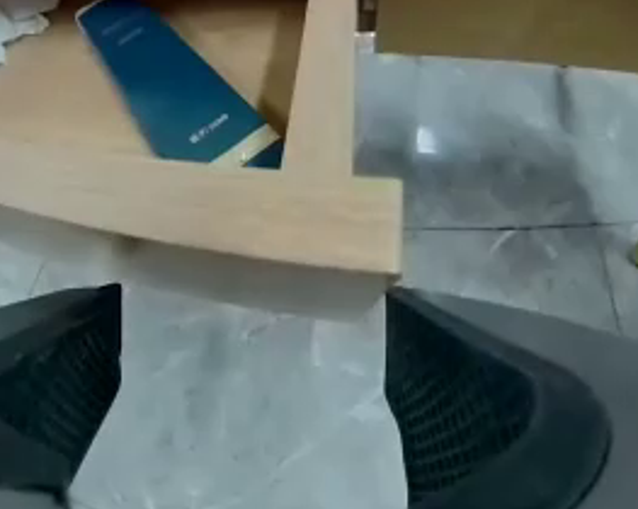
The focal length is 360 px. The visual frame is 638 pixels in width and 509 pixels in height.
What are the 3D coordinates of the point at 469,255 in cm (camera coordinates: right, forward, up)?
(19.3, 48.6, -0.8)

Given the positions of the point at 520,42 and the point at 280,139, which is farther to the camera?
the point at 520,42

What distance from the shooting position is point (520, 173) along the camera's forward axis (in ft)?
1.734

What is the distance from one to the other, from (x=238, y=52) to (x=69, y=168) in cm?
13.2

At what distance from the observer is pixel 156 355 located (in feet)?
1.442

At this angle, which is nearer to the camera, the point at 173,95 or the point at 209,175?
the point at 209,175

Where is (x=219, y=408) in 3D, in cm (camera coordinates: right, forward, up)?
(-10.4, 42.0, -17.8)

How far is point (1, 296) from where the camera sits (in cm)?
45.6

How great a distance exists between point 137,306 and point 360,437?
30.5 centimetres

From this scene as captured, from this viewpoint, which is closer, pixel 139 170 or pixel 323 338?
pixel 139 170

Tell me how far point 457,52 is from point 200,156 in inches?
6.59

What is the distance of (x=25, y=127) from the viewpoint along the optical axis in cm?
16.0

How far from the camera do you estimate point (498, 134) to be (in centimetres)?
55.5

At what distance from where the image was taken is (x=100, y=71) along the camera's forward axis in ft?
0.559

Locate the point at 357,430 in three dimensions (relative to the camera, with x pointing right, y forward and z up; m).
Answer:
(0.044, 0.414, -0.190)

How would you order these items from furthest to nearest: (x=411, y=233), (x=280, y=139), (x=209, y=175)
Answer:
(x=411, y=233) > (x=280, y=139) > (x=209, y=175)

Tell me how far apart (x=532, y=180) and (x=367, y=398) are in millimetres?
375

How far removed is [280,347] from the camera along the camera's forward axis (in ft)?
1.463

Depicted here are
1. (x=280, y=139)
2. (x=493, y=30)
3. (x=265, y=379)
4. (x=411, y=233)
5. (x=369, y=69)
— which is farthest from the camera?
(x=369, y=69)

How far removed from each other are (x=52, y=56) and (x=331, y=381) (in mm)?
413

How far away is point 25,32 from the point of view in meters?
0.184

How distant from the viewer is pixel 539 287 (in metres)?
0.467

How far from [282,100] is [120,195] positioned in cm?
10.9
